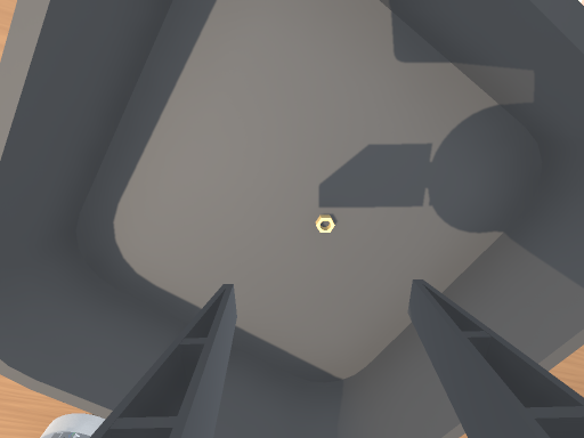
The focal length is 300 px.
Query: How far away is the bin at x=243, y=173 from the hand's fingertips?
1. 19 cm
2. 10 cm
3. 5 cm
4. 3 cm
Result: 2
Query: What's the approach distance from the fingertips to the nut at x=325, y=228?
1. 8 cm
2. 22 cm
3. 14 cm
Result: 1
Query: To line the tool tip up with the surface at x=574, y=200, do you move up or down in the image?
1. down
2. up
Result: 2
Query: My fingers need to get to the surface at x=56, y=308. Left or right, up or down, forward or back, by how much each?
1. left 14 cm, down 4 cm, forward 5 cm
2. left 14 cm, up 4 cm, forward 5 cm
3. right 14 cm, up 4 cm, forward 5 cm
4. right 14 cm, down 4 cm, forward 5 cm
Result: 1
Query: By how much, and which way, is the surface at x=574, y=200 off to the side of the gripper?
1. left 13 cm
2. right 13 cm
Result: 2
Query: Give the along-axis distance from the fingertip plane to the surface at x=335, y=246.
1. 5 cm
2. 9 cm
Result: 2
